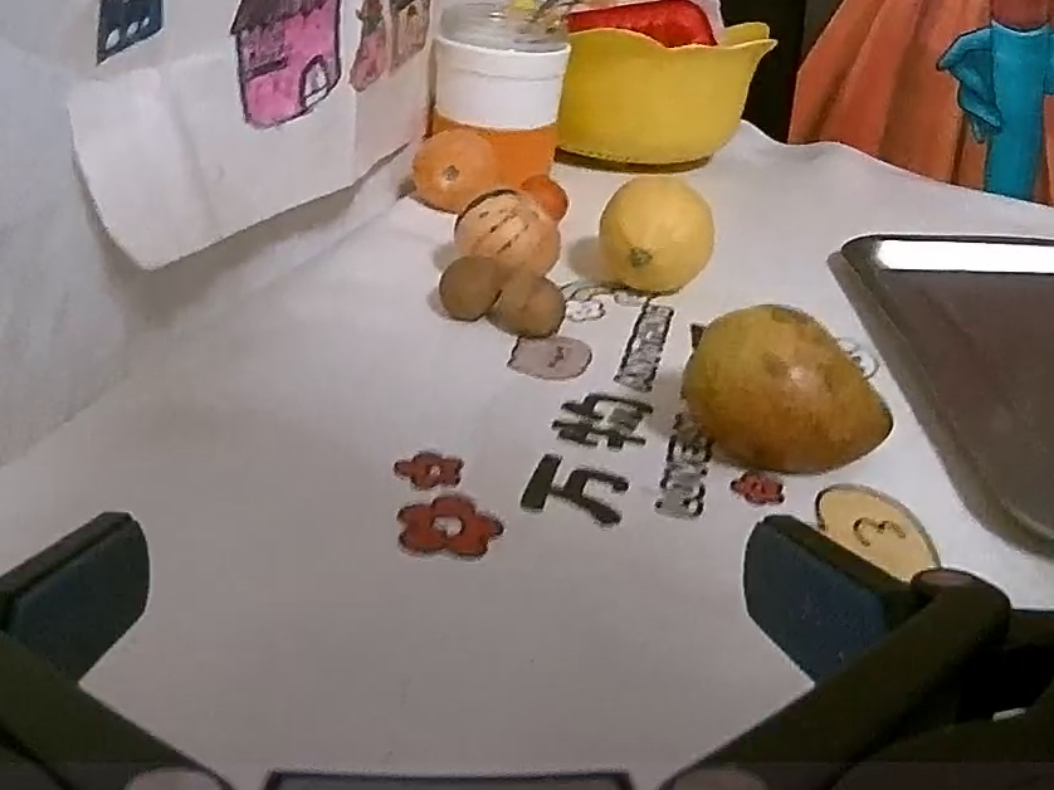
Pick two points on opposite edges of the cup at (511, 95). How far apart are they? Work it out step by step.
Actual size ≈ 7.7 cm
Endpoints: (434, 84), (558, 103)
Size in pixels = √((558 - 434)² + (103 - 84)²) = 125 px
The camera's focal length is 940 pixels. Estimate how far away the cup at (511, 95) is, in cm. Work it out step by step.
Distance = focal length · actual size / size in pixels = 940 · 7.7 / 125 = 57.9 cm
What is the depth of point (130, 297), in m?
0.333
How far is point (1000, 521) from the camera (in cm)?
27.6
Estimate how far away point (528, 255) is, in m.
0.421
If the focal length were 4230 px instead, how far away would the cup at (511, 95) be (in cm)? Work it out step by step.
Distance = focal length · actual size / size in pixels = 4230 · 7.7 / 125 = 260.6 cm
